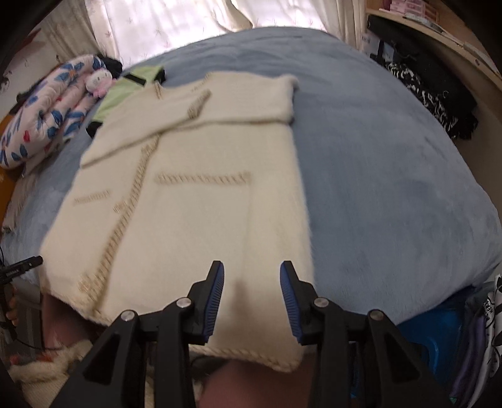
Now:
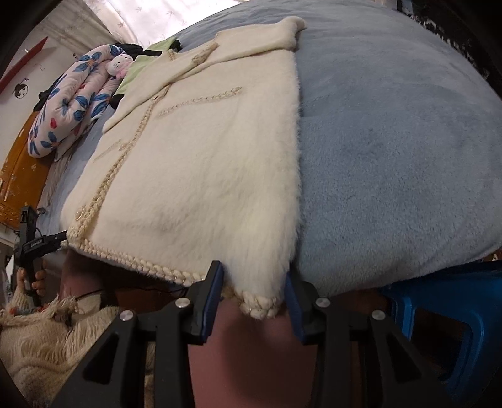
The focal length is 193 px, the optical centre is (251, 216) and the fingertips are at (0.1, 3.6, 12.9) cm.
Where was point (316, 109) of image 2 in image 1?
[320, 217]
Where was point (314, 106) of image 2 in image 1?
[319, 213]
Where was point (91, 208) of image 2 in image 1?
[97, 280]
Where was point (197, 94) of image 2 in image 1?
[200, 166]
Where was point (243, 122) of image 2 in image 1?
[263, 227]
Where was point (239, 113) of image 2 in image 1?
[254, 212]
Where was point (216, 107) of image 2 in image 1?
[228, 196]
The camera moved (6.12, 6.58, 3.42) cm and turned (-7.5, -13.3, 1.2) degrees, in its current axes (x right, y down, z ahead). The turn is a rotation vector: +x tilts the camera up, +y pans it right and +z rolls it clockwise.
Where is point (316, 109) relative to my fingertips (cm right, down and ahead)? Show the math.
Same point in image 1: (320, 217)
Lens distortion: too large to triangulate
Estimated depth: about 13.7 cm
Right of the camera: about 5.4 cm
Down from the camera: about -9.0 cm
From the fingertips = (right, down, depth) - fingertips = (5.4, -9.0, 13.7) - (0.1, 3.6, 12.9) = (5.3, -12.6, 0.8) cm
Between the fingers? no
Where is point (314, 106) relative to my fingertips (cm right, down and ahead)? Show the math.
Same point in image 1: (319, 213)
Lens distortion: too large to triangulate
Estimated depth: about 13.9 cm
Right of the camera: about 5.4 cm
Down from the camera: about -9.4 cm
From the fingertips = (right, down, depth) - fingertips = (5.4, -9.4, 13.9) - (0.1, 3.6, 12.9) = (5.3, -13.0, 1.0) cm
Between the fingers? no
